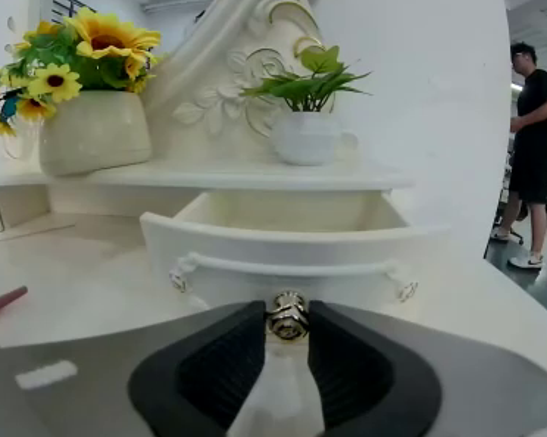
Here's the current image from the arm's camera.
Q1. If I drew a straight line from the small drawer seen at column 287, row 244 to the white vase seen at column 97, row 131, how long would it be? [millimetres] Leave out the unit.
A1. 204

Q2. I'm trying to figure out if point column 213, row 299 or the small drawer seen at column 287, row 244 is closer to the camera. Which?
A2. small drawer seen at column 287, row 244

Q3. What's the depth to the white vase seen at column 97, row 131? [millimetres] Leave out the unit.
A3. 169

